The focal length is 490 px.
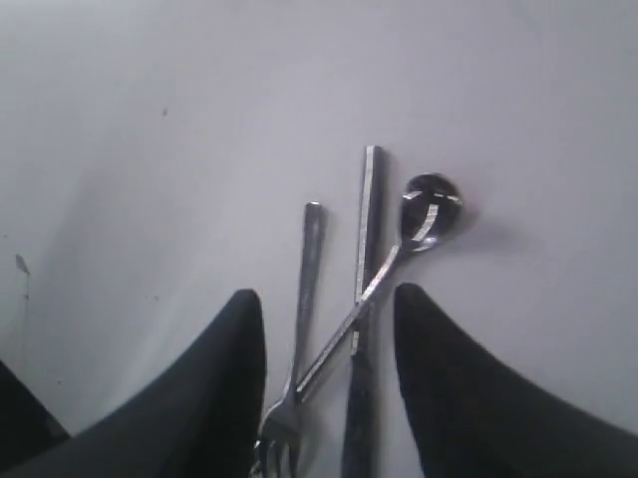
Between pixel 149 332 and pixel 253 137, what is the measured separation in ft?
0.471

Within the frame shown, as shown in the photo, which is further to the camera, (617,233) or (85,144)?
(85,144)

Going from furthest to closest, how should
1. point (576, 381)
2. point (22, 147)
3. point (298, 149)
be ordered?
point (22, 147)
point (298, 149)
point (576, 381)

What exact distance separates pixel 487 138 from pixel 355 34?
0.333 ft

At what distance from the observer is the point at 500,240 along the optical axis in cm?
25.5

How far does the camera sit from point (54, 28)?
1.235ft

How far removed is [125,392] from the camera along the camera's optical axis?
12.75 inches

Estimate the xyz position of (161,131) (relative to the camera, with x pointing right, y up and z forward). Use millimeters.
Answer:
(-105, 60, 334)

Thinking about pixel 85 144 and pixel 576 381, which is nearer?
pixel 576 381

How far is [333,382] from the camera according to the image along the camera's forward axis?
0.277m

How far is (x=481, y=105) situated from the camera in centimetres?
26.8

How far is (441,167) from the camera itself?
27.0cm

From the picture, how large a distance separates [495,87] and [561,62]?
3.4cm

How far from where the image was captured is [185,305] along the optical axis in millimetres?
315

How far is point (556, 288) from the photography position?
0.244 meters

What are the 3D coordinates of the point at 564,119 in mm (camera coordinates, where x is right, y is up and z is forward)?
(126, 52, 254)

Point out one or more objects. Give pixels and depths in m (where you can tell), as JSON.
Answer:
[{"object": "knife", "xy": [367, 239], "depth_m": 0.278}, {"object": "fork", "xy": [305, 288], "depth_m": 0.288}, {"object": "spoon", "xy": [432, 203]}]

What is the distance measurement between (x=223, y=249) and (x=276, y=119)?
0.088 m
